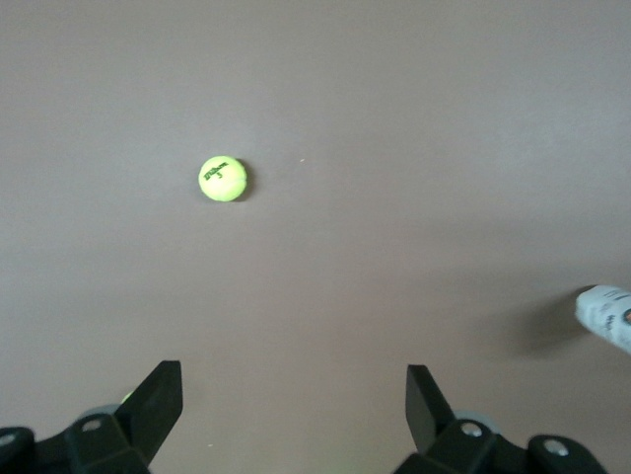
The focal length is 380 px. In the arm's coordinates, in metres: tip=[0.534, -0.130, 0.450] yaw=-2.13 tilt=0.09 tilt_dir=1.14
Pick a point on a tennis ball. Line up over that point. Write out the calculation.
Tennis ball: at (222, 173)
Where the gripper would land: (338, 251)
Gap right in the image ~ -0.162 m
Gap up in the image ~ 0.124 m
Image right, in the arm's axes = (cos(yaw), sin(yaw)) = (cos(-2.13), sin(-2.13)) = (-0.531, -0.848)
Image up, in the arm's axes = (-sin(yaw), cos(yaw)) = (0.848, -0.531)
Move = gap right * image right + gap up * image up = -0.162 * (-0.531, -0.848) + 0.124 * (0.848, -0.531) = (0.191, 0.072) m
New position = tip + move = (0.534, -0.130) + (0.191, 0.072) = (0.725, -0.058) m
Distance to move = sqrt(0.191**2 + 0.072**2) = 0.204 m
Lined up to begin with (within 0.02 m)? 0.204 >= 0.02, so no
